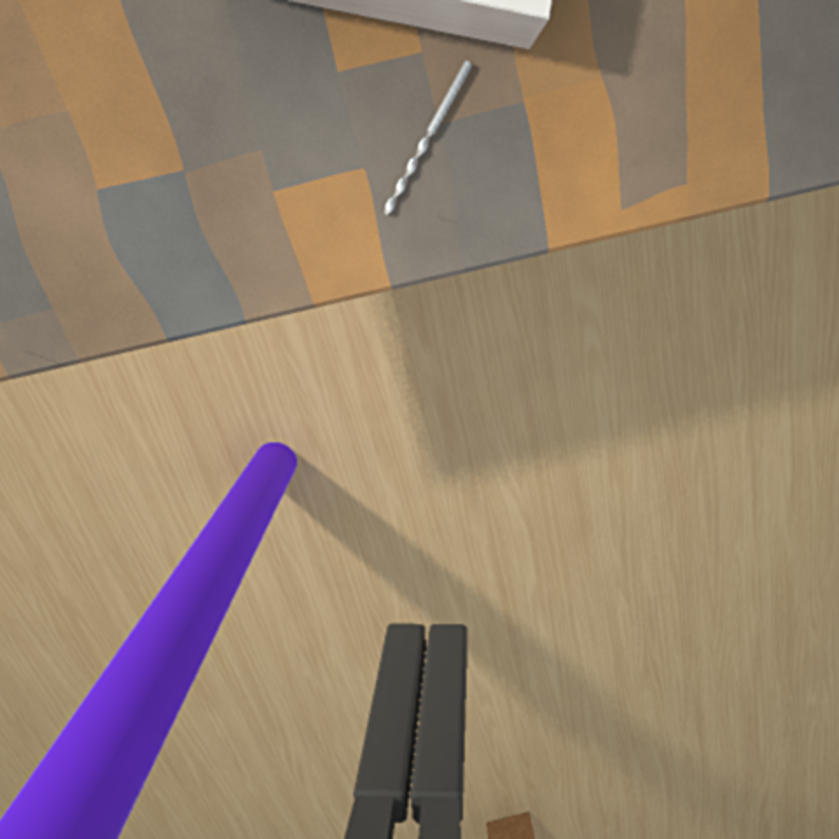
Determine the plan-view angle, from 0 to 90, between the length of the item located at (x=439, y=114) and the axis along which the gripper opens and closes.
58°
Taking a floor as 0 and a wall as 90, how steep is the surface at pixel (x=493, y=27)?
90°
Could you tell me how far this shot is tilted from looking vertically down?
19°
